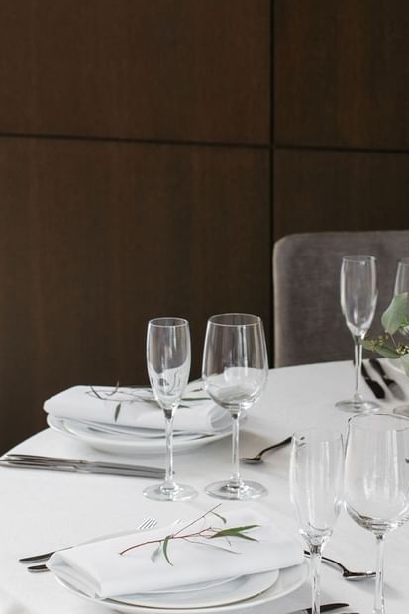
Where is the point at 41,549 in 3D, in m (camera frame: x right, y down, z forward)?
(-0.19, 0.28, 1.69)

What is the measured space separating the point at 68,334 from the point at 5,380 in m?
0.25

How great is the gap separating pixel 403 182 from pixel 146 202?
696 mm

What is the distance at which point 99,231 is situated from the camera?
3.85 metres

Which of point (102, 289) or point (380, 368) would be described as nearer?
point (380, 368)

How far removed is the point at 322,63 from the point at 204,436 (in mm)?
1790

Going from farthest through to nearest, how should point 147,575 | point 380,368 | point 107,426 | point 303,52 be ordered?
point 303,52, point 380,368, point 107,426, point 147,575

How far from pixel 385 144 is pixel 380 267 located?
0.65 m

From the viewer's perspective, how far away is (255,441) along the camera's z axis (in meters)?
2.09

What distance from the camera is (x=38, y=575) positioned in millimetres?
1605

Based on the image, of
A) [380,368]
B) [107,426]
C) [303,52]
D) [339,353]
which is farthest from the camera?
[303,52]

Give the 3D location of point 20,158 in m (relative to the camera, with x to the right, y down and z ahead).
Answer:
(-0.51, -0.41, 3.89)

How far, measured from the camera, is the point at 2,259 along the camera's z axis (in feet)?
13.0

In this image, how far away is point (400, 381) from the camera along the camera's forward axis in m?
2.40

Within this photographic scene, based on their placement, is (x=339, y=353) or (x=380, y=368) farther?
(x=339, y=353)

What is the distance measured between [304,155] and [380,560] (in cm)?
230

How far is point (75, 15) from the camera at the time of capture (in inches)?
149

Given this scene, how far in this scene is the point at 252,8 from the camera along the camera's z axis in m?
3.62

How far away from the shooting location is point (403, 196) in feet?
11.8

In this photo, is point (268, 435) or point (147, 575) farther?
point (268, 435)

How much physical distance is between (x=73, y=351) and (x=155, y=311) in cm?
27

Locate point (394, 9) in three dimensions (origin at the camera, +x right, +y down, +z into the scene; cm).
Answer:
(47, -74, 350)

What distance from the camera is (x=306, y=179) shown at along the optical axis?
3.66 metres
